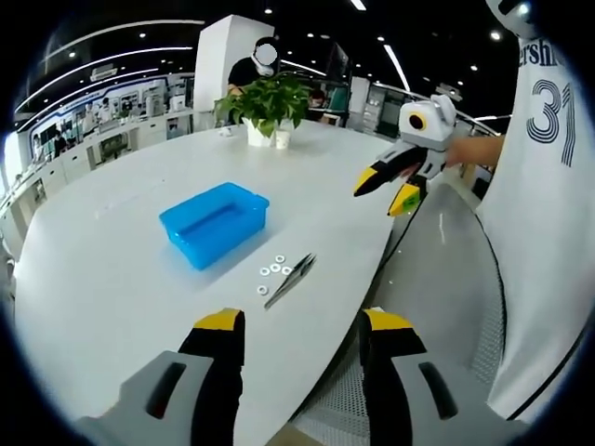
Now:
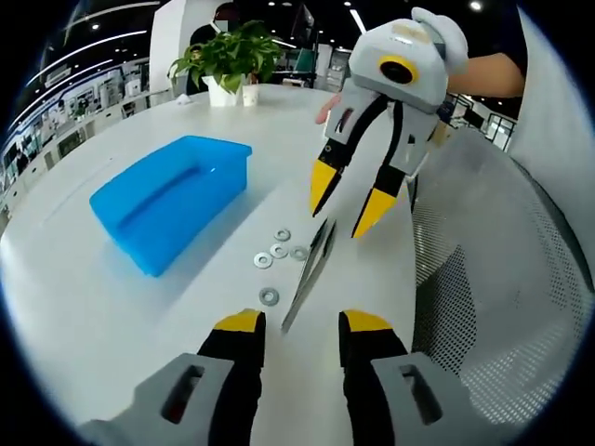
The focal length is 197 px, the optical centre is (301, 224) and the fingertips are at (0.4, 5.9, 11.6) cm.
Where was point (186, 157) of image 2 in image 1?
[226, 198]
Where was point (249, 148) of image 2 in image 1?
[268, 201]
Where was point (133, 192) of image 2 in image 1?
[188, 216]
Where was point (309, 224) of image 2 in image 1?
[298, 254]
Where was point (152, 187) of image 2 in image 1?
[201, 215]
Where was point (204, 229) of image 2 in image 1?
[235, 248]
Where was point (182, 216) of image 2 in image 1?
[222, 240]
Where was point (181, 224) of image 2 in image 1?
[221, 244]
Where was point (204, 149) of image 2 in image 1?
[239, 195]
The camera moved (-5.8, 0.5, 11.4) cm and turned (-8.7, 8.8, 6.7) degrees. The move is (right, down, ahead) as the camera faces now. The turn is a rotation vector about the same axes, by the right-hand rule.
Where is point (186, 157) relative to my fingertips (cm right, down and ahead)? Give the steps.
Match in image 1: (226, 198)
Lens distortion: too large to triangulate
Depth by eye ≈ 23.2 cm
Right of the camera ≈ -16.2 cm
Down from the camera ≈ -9.5 cm
From the fingertips = (right, down, depth) - fingertips = (-16.2, -9.5, 23.2) - (0.4, 5.9, 11.6) = (-16.6, -15.4, 11.6) cm
Is that point where the fingertips would close? no
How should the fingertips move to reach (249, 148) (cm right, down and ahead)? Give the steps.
Match in image 1: (268, 201)
Lens distortion: too large to triangulate
Depth by eye ≈ 20.0 cm
Right of the camera ≈ -5.7 cm
Down from the camera ≈ -8.4 cm
From the fingertips = (right, down, depth) - fingertips = (-5.7, -8.4, 20.0) - (0.4, 5.9, 11.6) = (-6.1, -14.3, 8.4) cm
Is that point where the fingertips would close? no
